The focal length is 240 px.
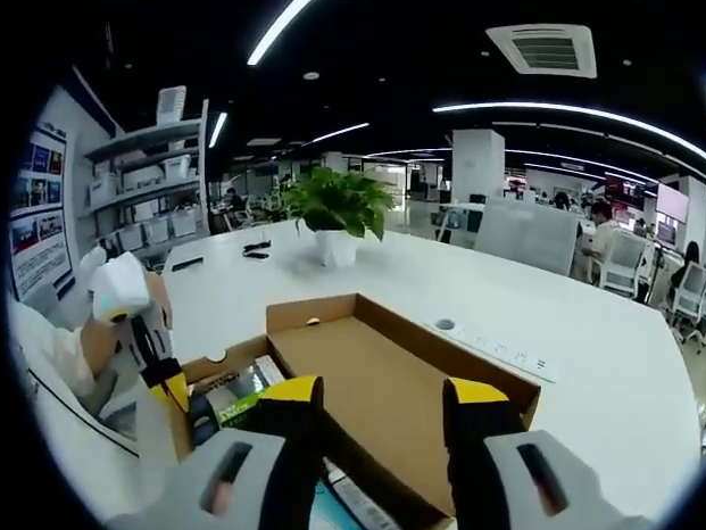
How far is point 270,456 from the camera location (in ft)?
0.16

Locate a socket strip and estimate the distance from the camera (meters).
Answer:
(499, 348), 0.360 meters

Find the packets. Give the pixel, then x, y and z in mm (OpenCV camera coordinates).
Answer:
[238,397], at (-133, 147, 218)

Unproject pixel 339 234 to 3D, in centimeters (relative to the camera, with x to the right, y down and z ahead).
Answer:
(-4.3, -9.4, 75.0)

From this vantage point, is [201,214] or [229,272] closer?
[229,272]

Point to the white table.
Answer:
(584, 370)

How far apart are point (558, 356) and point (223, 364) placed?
1.822 feet

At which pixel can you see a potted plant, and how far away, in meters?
(335,210), 0.696 meters

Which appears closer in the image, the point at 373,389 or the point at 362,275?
the point at 373,389

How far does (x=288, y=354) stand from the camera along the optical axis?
0.859ft

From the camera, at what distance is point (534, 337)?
1.209 feet

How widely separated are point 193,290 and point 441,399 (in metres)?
0.75

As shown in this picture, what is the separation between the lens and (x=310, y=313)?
1.127ft

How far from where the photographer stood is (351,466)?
16.6 cm

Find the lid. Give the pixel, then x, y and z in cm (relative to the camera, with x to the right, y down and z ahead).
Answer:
(384, 375), at (3.4, 12.5, 24.8)

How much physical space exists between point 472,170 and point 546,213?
4703 mm

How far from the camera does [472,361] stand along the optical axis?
0.771 ft

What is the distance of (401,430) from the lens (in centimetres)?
16.7

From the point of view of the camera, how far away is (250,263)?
34.35 inches

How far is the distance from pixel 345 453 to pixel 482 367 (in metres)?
0.17

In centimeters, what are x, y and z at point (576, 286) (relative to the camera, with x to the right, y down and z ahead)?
(76.9, 6.7, 55.6)
